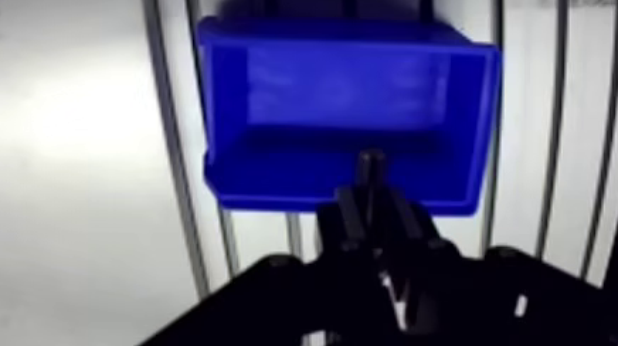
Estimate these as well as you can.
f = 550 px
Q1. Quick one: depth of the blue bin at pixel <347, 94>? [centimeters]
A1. 36.1

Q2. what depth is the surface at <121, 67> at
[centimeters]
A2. 34.0

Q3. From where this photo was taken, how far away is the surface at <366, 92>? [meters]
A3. 0.361

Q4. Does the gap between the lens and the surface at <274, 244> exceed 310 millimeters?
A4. yes

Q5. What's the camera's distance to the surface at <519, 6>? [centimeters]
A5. 33.4

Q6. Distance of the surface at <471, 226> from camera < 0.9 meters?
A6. yes

